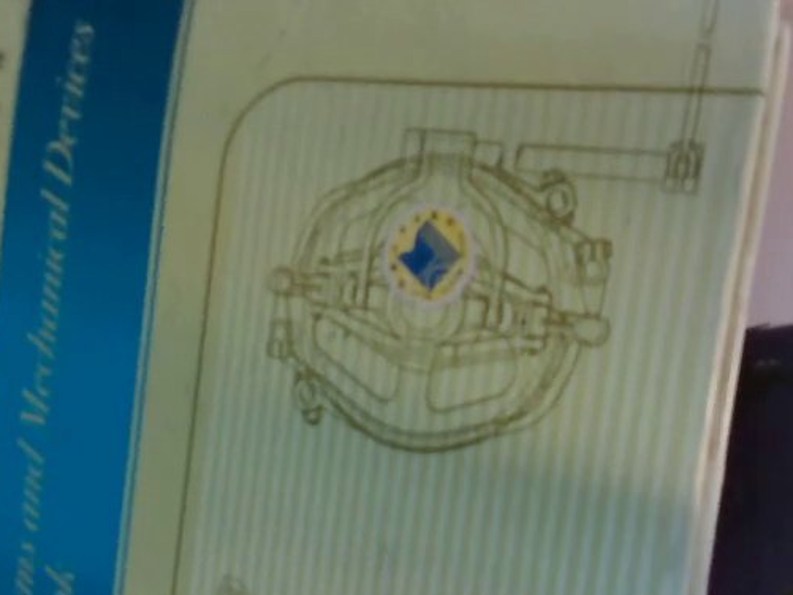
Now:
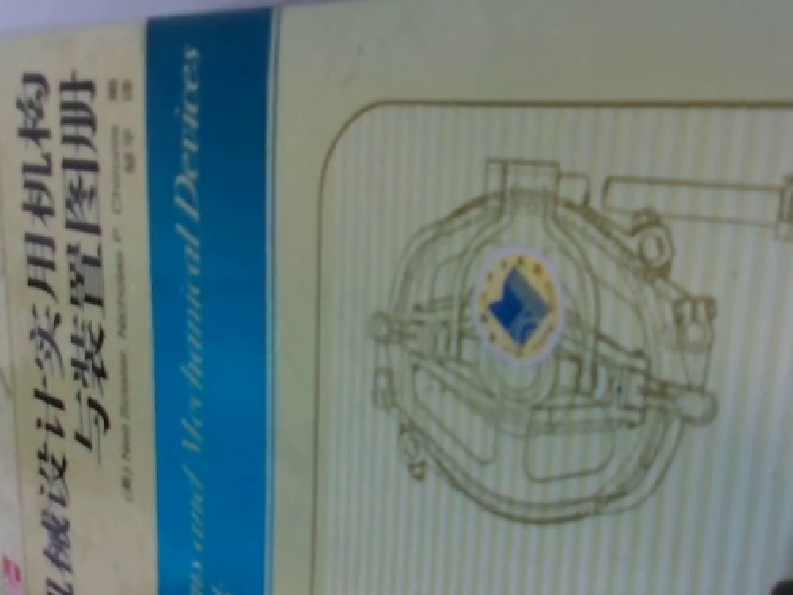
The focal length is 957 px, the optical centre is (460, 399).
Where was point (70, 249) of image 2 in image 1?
out of view
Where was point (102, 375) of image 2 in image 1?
out of view
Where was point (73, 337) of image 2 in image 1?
out of view
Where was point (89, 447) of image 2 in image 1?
out of view
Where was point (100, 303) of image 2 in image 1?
out of view
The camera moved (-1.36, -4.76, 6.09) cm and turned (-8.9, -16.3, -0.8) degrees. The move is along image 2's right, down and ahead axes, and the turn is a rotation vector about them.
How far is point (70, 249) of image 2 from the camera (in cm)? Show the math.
In image 1: out of view, so can't triangulate
Depth by eye ≈ 22.0 cm
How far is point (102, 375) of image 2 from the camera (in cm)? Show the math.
In image 1: out of view, so can't triangulate
Depth by eye ≈ 22.0 cm
